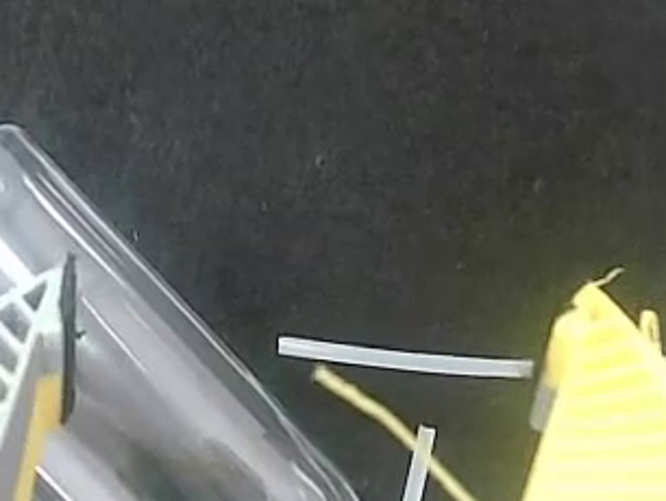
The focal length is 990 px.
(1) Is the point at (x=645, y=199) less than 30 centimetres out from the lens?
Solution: Yes
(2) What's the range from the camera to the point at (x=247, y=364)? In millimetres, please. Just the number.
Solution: 192
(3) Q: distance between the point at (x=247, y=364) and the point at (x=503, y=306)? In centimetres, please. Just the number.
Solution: 5.5
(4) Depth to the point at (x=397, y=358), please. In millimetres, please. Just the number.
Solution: 201
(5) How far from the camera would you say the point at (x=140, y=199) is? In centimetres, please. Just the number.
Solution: 19.4
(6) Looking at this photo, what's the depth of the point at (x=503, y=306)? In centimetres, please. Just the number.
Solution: 21.0
